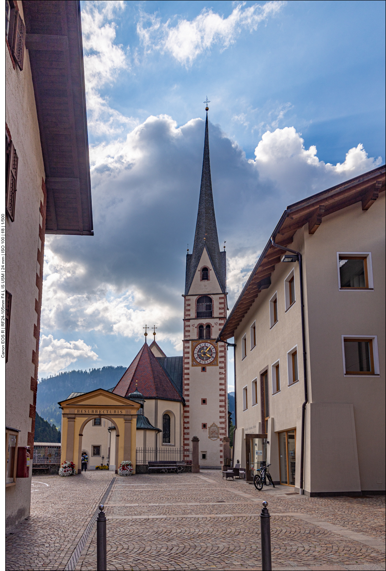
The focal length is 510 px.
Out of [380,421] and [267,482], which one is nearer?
[380,421]

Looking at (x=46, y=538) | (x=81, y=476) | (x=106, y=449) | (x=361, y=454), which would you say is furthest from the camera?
(x=106, y=449)

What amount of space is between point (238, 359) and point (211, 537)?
23329 mm

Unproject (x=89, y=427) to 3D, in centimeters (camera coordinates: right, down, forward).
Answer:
(-949, 1304, 4653)

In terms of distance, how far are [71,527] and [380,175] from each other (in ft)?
44.1

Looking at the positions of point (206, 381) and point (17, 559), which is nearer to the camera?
point (17, 559)

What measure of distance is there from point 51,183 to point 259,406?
50.7 feet

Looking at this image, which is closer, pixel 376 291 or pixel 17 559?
pixel 17 559

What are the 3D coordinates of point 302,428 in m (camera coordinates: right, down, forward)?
(3.47, 4.55, 16.14)

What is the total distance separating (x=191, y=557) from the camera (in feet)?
23.6

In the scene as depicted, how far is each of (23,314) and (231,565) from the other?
657 centimetres

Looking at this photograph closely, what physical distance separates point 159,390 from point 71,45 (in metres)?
41.3

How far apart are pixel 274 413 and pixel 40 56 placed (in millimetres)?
15859

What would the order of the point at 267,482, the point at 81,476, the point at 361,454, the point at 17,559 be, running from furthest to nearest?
the point at 81,476
the point at 267,482
the point at 361,454
the point at 17,559

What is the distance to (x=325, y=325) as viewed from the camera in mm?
16344

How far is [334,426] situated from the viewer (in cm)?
1535

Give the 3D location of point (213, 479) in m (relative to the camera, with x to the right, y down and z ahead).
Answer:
(1.05, 10.04, 26.31)

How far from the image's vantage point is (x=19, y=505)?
33.7 ft

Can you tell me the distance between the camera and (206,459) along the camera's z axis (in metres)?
47.5

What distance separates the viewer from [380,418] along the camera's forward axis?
1562 centimetres

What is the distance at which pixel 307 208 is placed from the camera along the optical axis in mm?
15945

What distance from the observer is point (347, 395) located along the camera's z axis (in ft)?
51.5

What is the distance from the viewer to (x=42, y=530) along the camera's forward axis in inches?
376
